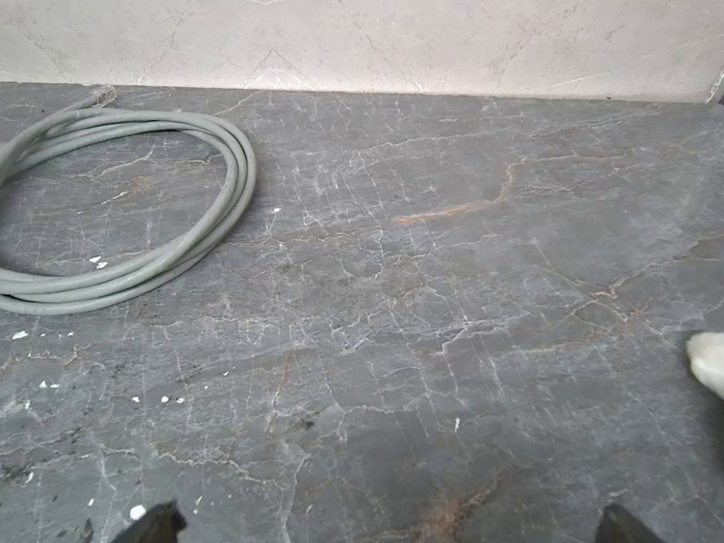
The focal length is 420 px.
Operator: So how far away from us is pixel (723, 450) in this picture? Use a full sentence.
Robot: The estimated depth of pixel (723, 450) from the camera is 6.8 inches.
Operator: i need the depth for pixel (63, 414)
Use a full sentence.
Robot: The depth of pixel (63, 414) is 8.0 inches.
Operator: What is the depth value of pixel (682, 323)? Use a full sentence.
Robot: Pixel (682, 323) is at a depth of 8.6 inches.
Operator: Pixel (723, 450) to pixel (179, 380), how far? Use a full sentence.
Robot: A string stretched from pixel (723, 450) to pixel (179, 380) would measure 9.9 inches.
Operator: How far is pixel (311, 386) from me, looking through this camera? Use a full sentence.
Robot: As far as I can tell, pixel (311, 386) is 8.1 inches from the camera.
Operator: What's the depth to pixel (179, 380)? Use a full sentence.
Robot: The image puts pixel (179, 380) at a depth of 8.4 inches.
Operator: Could you estimate how far pixel (237, 217) is from the camera? Use a full sentence.
Robot: Seen from the camera, pixel (237, 217) lies at a depth of 10.7 inches.
